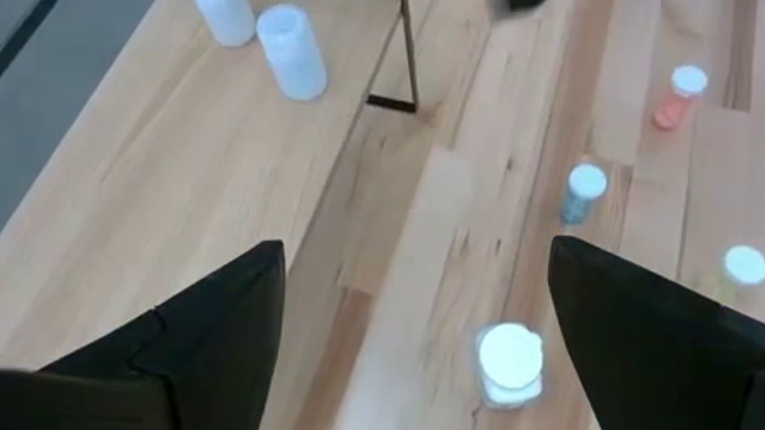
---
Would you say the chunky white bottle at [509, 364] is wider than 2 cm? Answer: yes
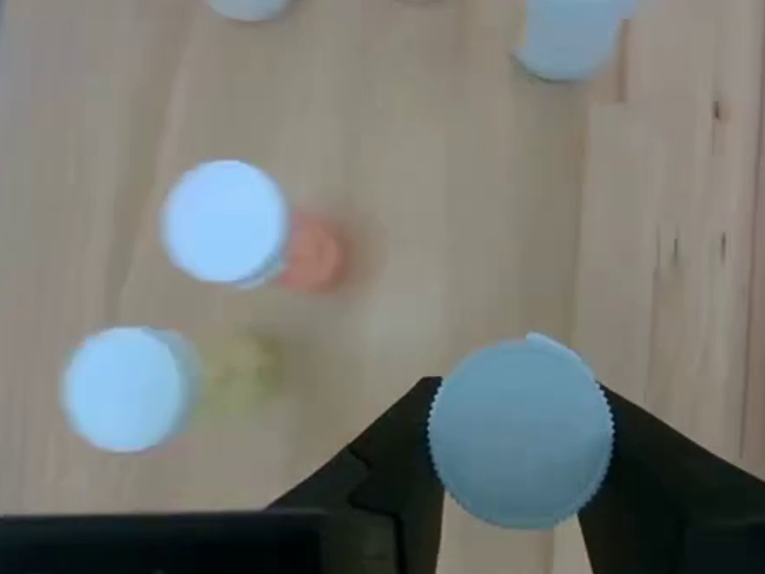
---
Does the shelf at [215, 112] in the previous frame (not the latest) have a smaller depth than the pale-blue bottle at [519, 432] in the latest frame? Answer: no
